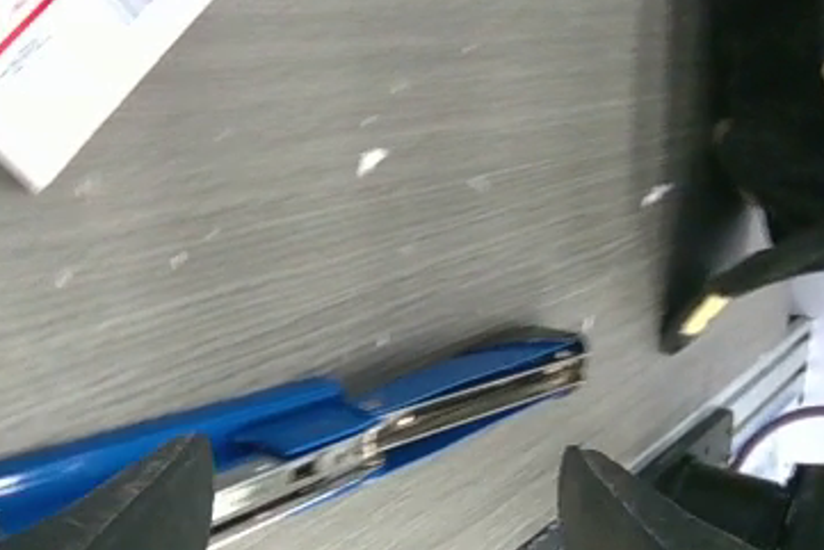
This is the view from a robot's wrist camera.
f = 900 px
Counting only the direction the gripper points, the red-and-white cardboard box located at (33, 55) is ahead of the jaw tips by 0.082 meters.
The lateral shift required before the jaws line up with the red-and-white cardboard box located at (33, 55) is 0.073 meters to the left.
